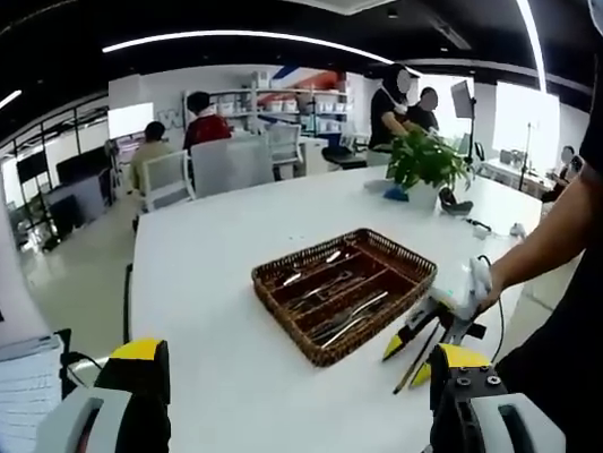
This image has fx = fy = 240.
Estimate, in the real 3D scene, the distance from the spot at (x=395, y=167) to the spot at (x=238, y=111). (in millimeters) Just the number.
4256
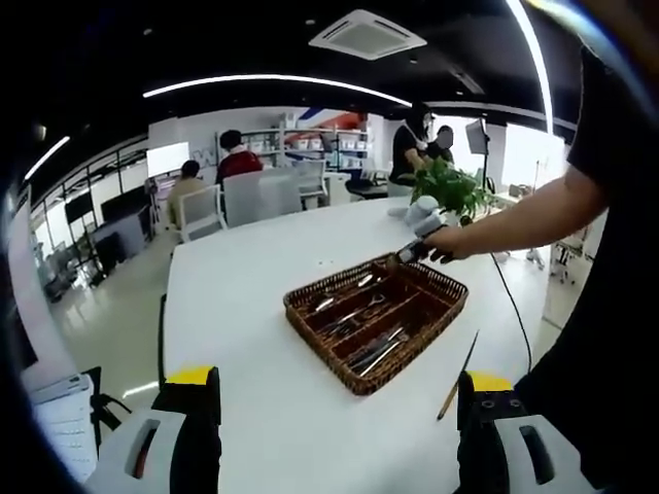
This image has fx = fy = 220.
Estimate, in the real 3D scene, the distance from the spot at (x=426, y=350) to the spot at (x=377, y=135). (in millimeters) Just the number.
6138
